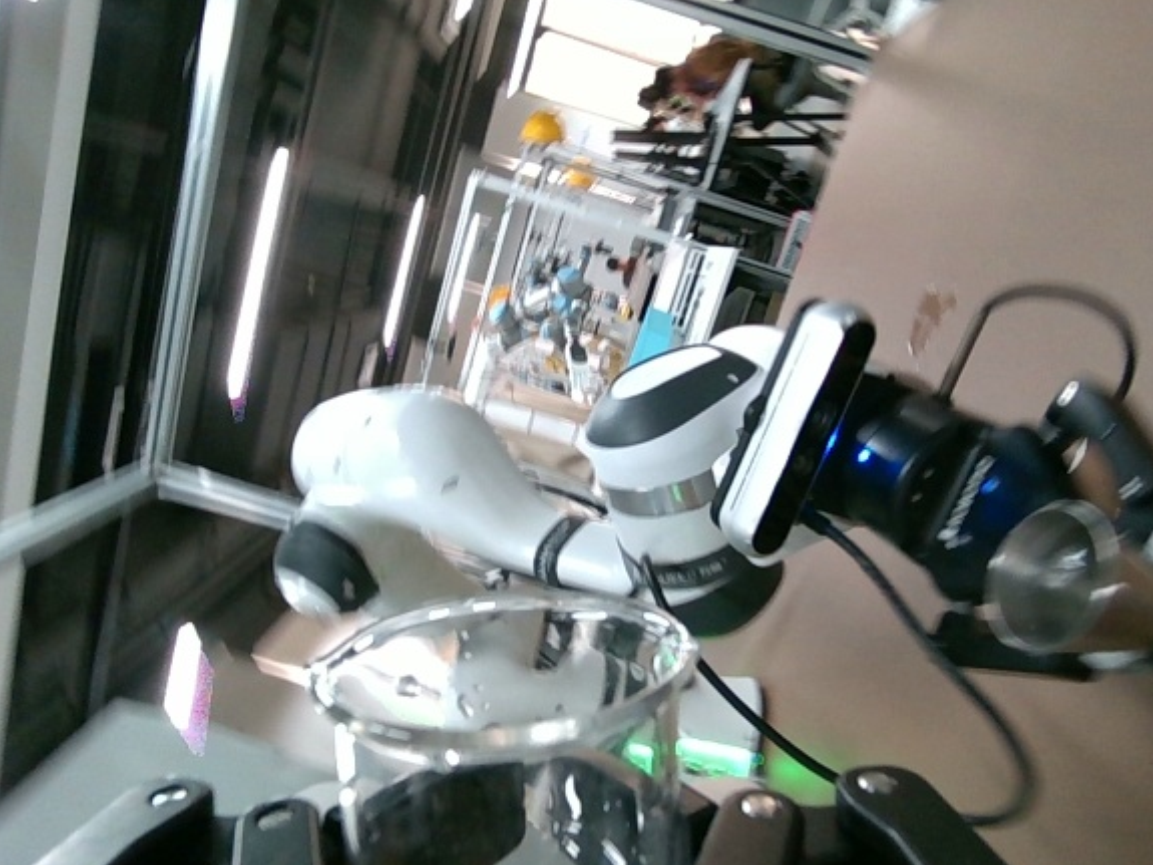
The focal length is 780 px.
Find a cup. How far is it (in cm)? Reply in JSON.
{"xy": [506, 723], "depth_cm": 10.2}
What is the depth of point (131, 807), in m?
0.10
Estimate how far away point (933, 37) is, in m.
1.10
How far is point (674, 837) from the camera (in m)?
0.11
